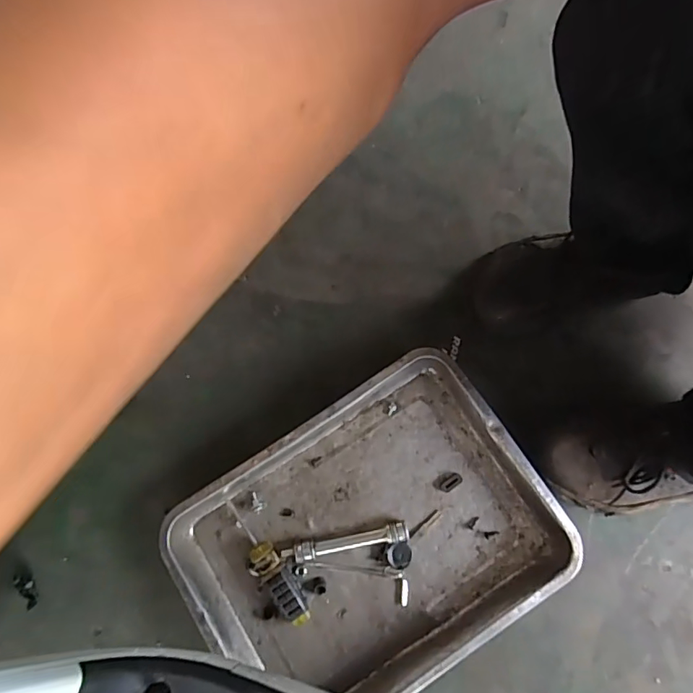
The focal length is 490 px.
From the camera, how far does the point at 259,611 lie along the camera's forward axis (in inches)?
21.89

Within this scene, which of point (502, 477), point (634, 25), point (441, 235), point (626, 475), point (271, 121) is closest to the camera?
point (271, 121)

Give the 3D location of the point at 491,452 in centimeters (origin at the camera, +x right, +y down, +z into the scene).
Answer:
(17.1, 12.4, 57.9)

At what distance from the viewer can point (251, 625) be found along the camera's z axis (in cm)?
55.3

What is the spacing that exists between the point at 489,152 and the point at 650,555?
0.531 metres

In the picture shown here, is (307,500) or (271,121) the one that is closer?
(271,121)

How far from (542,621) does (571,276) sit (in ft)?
1.280

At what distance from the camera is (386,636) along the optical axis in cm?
54.8

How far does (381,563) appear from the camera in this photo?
566 mm

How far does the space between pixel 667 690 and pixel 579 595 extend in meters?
0.126

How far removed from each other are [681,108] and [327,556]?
0.515m

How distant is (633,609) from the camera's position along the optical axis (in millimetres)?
553

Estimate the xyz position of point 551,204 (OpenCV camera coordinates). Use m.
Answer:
(0.282, -0.196, 0.667)

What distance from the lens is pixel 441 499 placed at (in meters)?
0.575

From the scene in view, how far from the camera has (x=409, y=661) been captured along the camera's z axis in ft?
1.720

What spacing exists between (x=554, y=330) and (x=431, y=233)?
8.10 inches

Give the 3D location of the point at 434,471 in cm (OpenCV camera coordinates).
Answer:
(10.5, 14.9, 58.4)

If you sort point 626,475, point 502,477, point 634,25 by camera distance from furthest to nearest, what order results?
point 502,477, point 626,475, point 634,25

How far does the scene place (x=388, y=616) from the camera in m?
0.554

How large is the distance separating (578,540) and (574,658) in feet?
0.466

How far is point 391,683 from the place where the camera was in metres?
0.510

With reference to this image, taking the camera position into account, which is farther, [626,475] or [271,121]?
[626,475]

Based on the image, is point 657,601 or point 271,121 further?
point 657,601
